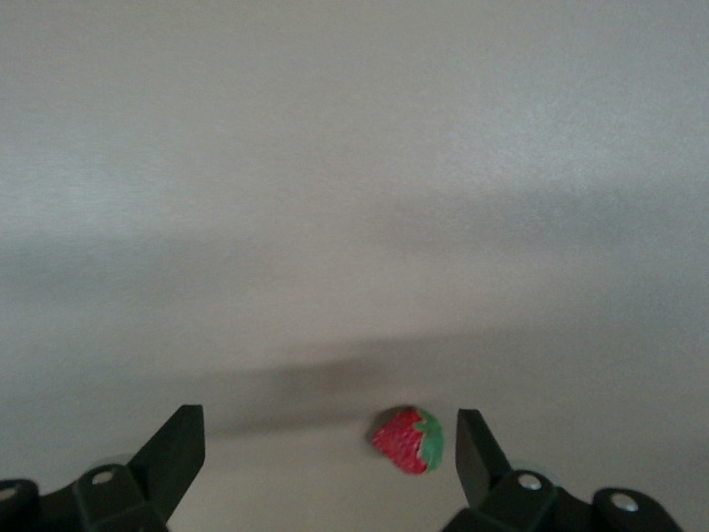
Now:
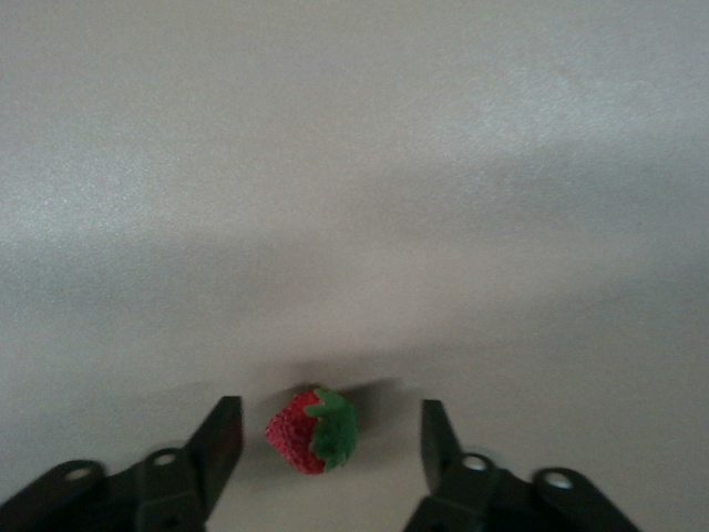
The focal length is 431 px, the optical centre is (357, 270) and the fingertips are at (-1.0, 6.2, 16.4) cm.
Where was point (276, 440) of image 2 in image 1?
[386, 447]
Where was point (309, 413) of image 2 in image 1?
[417, 429]
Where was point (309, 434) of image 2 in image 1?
[417, 444]
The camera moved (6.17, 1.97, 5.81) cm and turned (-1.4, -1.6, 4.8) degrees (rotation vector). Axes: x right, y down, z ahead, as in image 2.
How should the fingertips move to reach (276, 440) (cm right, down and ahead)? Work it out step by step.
Match in image 1: (386, 447)
Lens distortion: small
Corrected for the turn = (386, 447) rotated by (1.4, 1.6, -4.8) degrees = (412, 432)
Disparity in x = 412 - 276 = 136 px
Pixels from centre = 412 - 357 = 55 px
Depth = (focal length * move right - pixels from centre * move ahead) / disparity = (431 * 6.17 - 55 * 5.81) / 136 = (2659.27 - 319.55) / 136 = 2339.72 / 136 = 17.2 cm
Right of the camera = (x - centre x) * depth / focal length = (276 - 357) * 17.2 / 431 = -3.2 cm
Down from the camera = (y - centre y) * depth / focal length = (440 - 270) * 17.2 / 431 = 6.8 cm
From the fingertips = (right, down, depth) - fingertips = (-3.2, 6.8, 17.2) - (-1.0, 6.2, 16.4) = (-2.2, 0.6, 0.8) cm
Would the fingertips close on that exact spot? maybe
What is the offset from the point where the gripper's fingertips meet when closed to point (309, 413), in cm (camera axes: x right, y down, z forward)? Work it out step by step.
Match in image 1: (417, 429)
Lens distortion: small
Corrected for the turn = (417, 429) rotated by (1.4, 1.6, -4.8) degrees = (441, 412)
Disparity in x = 441 - 309 = 132 px
Pixels from centre = 441 - 357 = 84 px
Depth = (focal length * move right - pixels from centre * move ahead) / disparity = (431 * 6.17 - 84 * 5.81) / 132 = (2659.27 - 488.04) / 132 = 2171.23 / 132 = 16.4 cm
Right of the camera = (x - centre x) * depth / focal length = (309 - 357) * 16.4 / 431 = -1.8 cm
Down from the camera = (y - centre y) * depth / focal length = (413 - 270) * 16.4 / 431 = 5.4 cm
From the fingertips = (right, down, depth) - fingertips = (-1.8, 5.4, 16.4) - (-1.0, 6.2, 16.4) = (-0.8, -0.8, 0.0) cm
Would the fingertips close on that exact spot? yes
